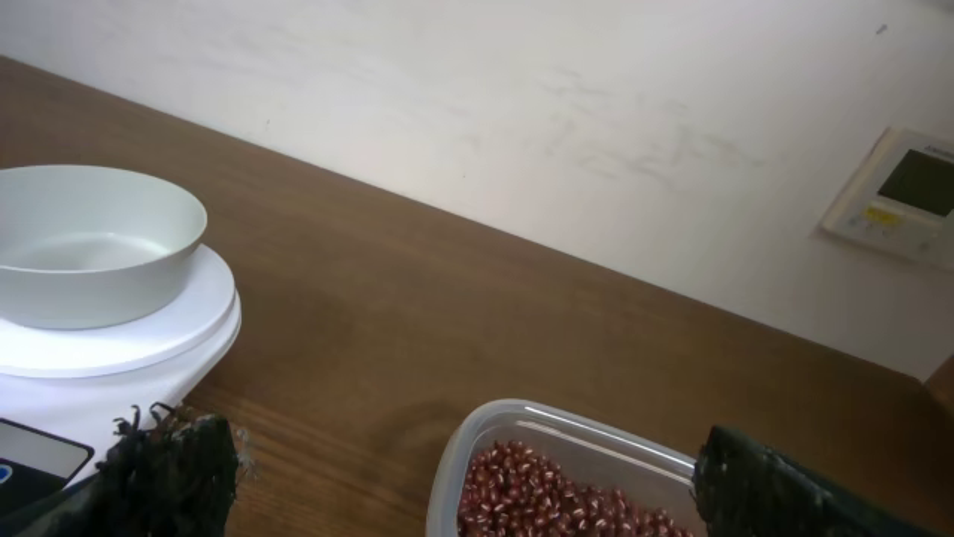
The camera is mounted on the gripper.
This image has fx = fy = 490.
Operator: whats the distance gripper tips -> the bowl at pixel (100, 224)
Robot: I estimate 13.1 in.
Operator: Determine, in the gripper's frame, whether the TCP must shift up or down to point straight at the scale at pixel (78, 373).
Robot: In gripper coordinates, pointing straight at the scale at pixel (78, 373) requires the gripper to move down.
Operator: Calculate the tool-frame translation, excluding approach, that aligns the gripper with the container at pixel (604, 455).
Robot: It's 2.7 in right and 5.0 in down in the gripper's frame.
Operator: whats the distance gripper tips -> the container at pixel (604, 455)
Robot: I estimate 7.4 in.
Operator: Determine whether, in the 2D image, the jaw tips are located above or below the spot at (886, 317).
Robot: The jaw tips appear below the spot at (886, 317) in the 2D image.
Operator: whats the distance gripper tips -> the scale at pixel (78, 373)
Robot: I estimate 9.6 in.
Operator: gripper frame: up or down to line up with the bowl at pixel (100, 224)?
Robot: In the end effector's frame, the vertical direction toward the bowl at pixel (100, 224) is down.
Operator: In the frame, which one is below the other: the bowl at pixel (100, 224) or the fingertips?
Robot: In the frame, the fingertips are below the bowl at pixel (100, 224).
